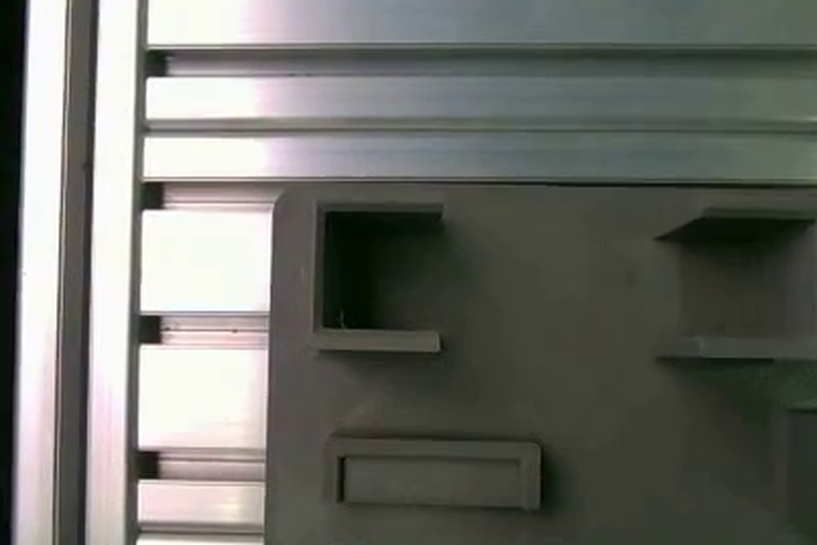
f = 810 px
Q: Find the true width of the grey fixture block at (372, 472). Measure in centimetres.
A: Just about 2 cm.
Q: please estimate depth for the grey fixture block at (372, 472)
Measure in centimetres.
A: Close to 22 cm.
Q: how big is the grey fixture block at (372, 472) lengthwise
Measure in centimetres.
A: That's around 6 cm.
